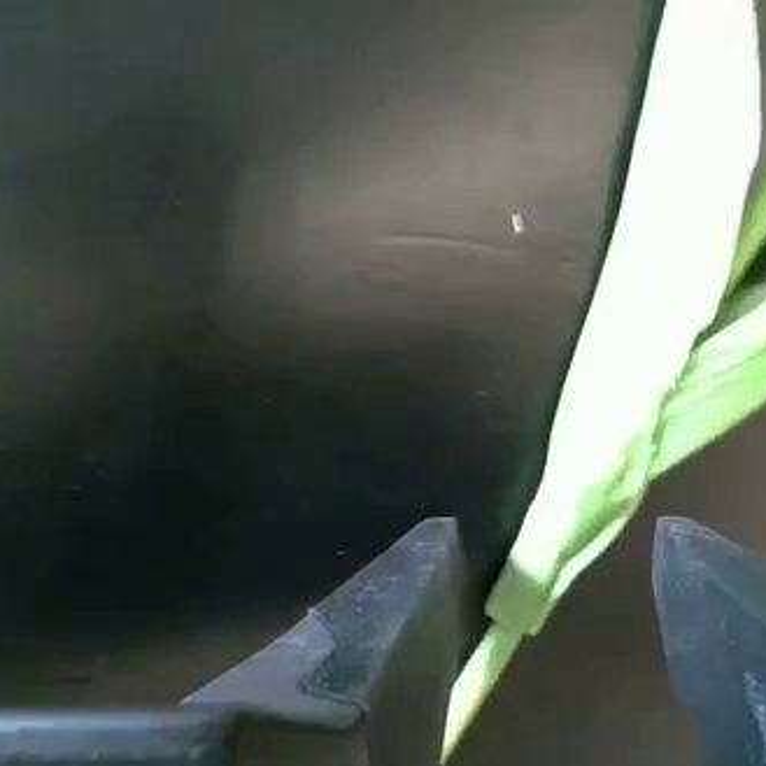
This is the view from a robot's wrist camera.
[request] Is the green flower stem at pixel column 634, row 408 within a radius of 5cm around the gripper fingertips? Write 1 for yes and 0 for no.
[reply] 1
